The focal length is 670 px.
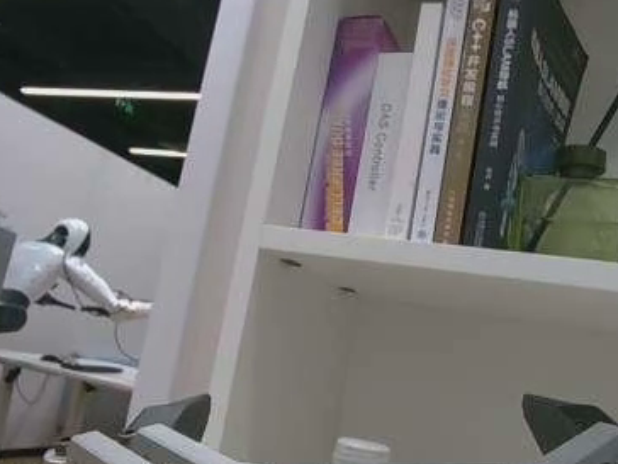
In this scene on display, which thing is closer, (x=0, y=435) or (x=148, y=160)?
(x=0, y=435)

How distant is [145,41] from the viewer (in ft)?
21.136

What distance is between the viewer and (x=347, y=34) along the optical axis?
0.573m

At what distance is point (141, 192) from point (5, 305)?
238.6 centimetres

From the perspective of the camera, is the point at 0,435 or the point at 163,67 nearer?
the point at 0,435

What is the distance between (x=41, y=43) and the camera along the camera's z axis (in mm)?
6456

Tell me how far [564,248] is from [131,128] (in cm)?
675.8

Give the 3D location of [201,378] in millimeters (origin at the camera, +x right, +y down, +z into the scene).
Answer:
(-124, 167, 762)

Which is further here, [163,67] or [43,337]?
[163,67]

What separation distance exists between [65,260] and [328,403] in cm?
243.1

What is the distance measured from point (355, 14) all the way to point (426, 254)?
27.5 centimetres

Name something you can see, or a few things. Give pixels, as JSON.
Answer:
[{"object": "green glass reed diffuser", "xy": [569, 213]}]

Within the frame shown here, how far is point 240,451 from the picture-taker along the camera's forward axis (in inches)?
19.41

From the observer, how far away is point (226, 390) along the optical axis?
18.63 inches

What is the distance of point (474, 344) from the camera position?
643mm

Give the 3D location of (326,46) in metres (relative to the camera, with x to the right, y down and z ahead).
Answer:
(0.014, -0.154, 0.562)

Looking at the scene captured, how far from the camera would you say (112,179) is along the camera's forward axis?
4.723 metres

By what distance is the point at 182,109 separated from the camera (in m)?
6.989
